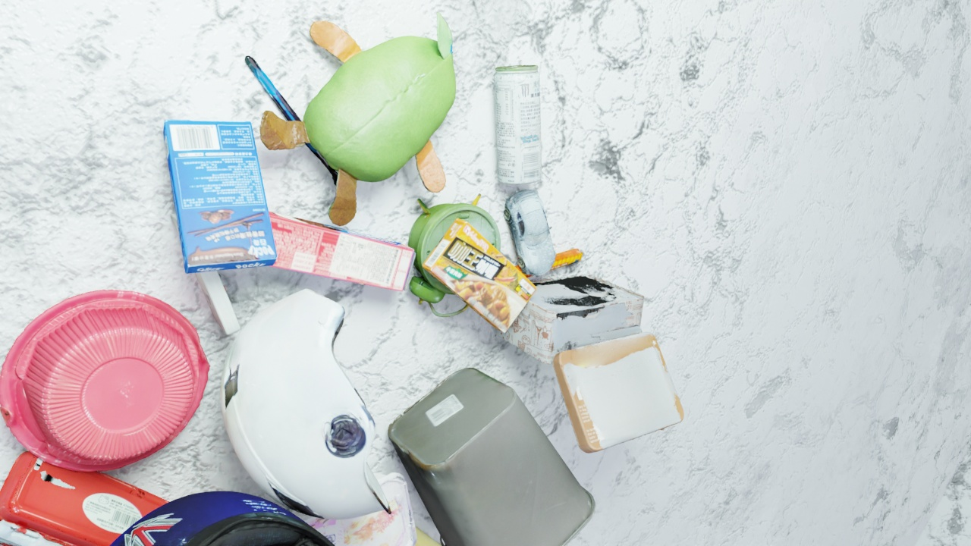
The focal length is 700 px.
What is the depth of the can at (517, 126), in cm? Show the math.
Opposite edges: (516, 65), (518, 187)
True size ~ 15.6 cm
Size in the image = sqrt((518 - 516)**2 + (187 - 65)**2) = 122 px
Distance = focal length * true size / size in the image = 700 * 15.6 / 122 = 89.5 cm
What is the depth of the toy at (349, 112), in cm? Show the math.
Opposite edges: (336, 25), (336, 225)
True size ~ 22.2 cm
Size in the image = 225 - 25 = 200 px
Distance = focal length * true size / size in the image = 700 * 22.2 / 200 = 77.7 cm
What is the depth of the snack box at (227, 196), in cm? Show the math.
Opposite edges: (208, 121), (232, 268)
True size ~ 14.9 cm
Size in the image = sqrt((232 - 208)**2 + (268 - 121)**2) = 149 px
Distance = focal length * true size / size in the image = 700 * 14.9 / 149 = 70.0 cm
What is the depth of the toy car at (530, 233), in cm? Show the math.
Opposite edges: (518, 191), (543, 275)
True size ~ 12.0 cm
Size in the image = sqrt((543 - 518)**2 + (275 - 191)**2) = 88 px
Distance = focal length * true size / size in the image = 700 * 12.0 / 88 = 95.5 cm
